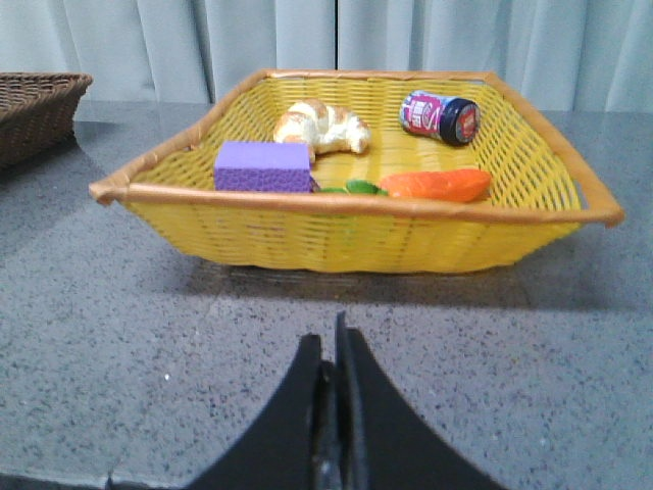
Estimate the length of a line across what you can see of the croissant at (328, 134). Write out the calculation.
Physical size ~ 8.3 cm
Edges: (287, 110), (357, 152)
Apparent size = sqrt((357 - 287)**2 + (152 - 110)**2) = 82 px
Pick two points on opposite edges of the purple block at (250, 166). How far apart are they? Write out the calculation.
Physical size ~ 5.9 cm
Edges: (214, 165), (309, 168)
Apparent size = sqrt((309 - 214)**2 + (168 - 165)**2) = 95 px
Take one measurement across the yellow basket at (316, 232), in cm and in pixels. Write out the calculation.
Physical size ~ 29.1 cm
Edges: (121, 169), (594, 173)
Apparent size = sqrt((594 - 121)**2 + (173 - 169)**2) = 473 px
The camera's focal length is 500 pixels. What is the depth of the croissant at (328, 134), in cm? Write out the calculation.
Distance from the camera = focal length * physical size / apparent size = 500 * 8.3 / 82 = 50.6 cm
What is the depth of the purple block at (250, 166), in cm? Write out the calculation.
Distance from the camera = focal length * physical size / apparent size = 500 * 5.9 / 95 = 31.1 cm
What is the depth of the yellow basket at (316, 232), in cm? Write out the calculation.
Distance from the camera = focal length * physical size / apparent size = 500 * 29.1 / 473 = 30.8 cm
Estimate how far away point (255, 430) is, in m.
0.075
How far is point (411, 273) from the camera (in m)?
0.338
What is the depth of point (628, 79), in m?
0.685
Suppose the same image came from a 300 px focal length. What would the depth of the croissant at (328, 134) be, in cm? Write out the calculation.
Distance from the camera = focal length * physical size / apparent size = 300 * 8.3 / 82 = 30.4 cm
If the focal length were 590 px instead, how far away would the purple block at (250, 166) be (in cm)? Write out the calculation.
Distance from the camera = focal length * physical size / apparent size = 590 * 5.9 / 95 = 36.6 cm
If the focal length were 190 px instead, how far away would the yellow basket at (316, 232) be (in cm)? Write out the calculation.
Distance from the camera = focal length * physical size / apparent size = 190 * 29.1 / 473 = 11.7 cm
